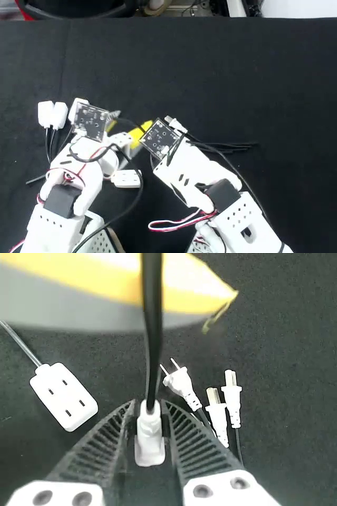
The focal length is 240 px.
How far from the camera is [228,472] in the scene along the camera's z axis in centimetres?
8.1

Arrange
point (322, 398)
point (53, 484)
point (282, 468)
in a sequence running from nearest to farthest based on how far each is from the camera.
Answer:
point (53, 484)
point (282, 468)
point (322, 398)

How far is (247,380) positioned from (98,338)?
15.3cm

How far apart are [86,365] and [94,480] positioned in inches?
5.83

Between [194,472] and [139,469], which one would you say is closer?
[194,472]

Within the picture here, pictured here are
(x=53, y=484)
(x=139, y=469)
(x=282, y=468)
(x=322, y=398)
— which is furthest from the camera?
(x=322, y=398)

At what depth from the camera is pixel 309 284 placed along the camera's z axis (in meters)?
0.300

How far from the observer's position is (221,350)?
24.6 centimetres

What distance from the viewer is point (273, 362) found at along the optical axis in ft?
0.837

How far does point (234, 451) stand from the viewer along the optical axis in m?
0.218

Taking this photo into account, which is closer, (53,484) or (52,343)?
(53,484)

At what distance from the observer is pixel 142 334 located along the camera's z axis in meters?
0.233

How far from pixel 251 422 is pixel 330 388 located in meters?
0.106

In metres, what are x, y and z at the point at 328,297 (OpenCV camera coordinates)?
(0.205, -0.099, 0.300)

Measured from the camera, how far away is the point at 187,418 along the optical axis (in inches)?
4.40

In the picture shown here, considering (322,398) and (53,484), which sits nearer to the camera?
(53,484)

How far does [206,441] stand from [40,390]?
141mm

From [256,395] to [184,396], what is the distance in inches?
3.14

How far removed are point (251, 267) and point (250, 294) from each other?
38 mm

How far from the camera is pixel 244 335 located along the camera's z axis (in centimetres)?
25.7

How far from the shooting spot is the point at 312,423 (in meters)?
0.244

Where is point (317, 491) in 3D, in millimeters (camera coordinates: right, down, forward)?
(143, 109, 225)

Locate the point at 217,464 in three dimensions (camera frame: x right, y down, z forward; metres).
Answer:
(0.019, 0.032, 0.086)
